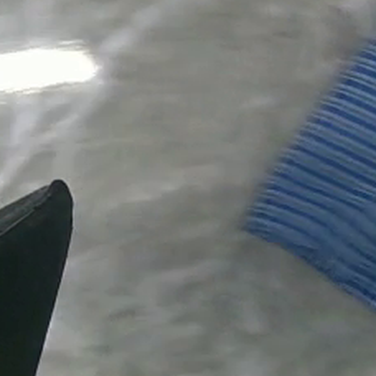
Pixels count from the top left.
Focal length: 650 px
point x=323, y=366 camera depth	32.0 centimeters
range to point x=2, y=295	11.8 centimeters
point x=32, y=174 distance from lens	29.8 centimeters
distance camera to point x=353, y=233	28.1 centimeters
straight-line distance point x=322, y=152 to point x=48, y=141	12.2 centimeters
point x=322, y=152 depth (from camera)	27.4 centimeters
